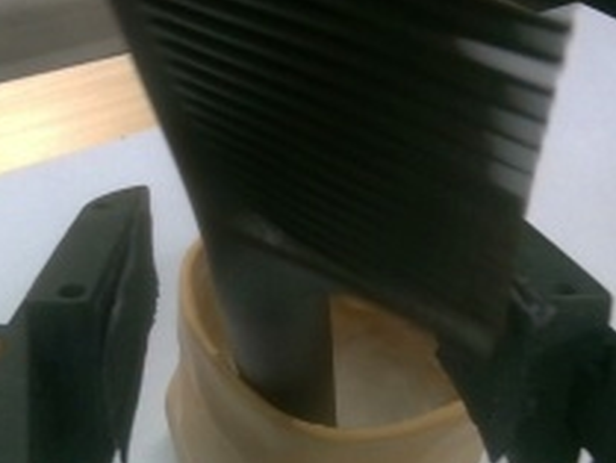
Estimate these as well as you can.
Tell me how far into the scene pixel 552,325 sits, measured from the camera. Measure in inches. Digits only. 3.0
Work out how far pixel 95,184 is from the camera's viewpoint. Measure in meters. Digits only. 0.259
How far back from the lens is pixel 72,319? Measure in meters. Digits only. 0.071
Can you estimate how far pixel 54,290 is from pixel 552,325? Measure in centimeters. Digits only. 5.7
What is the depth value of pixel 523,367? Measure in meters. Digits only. 0.076
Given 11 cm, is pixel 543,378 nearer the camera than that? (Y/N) Y
